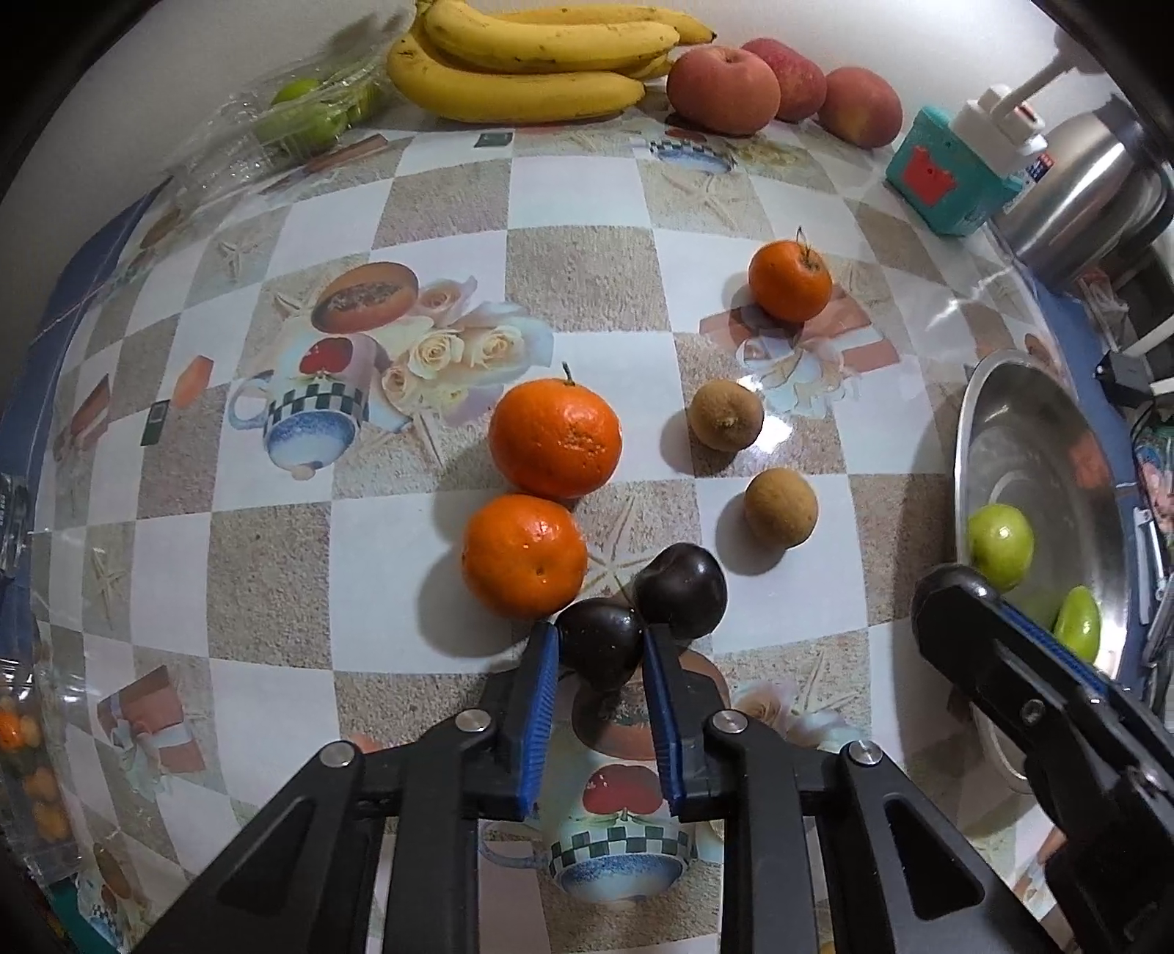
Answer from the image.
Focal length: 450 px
Along the viewing direction, how far away is the tangerine seen at (523, 558)? Reply in plain English. Roughly 11.5 cm.
Width across the tangerine seen at (523, 558), please. Reply in plain English. Around 3.4 cm, I'd say.
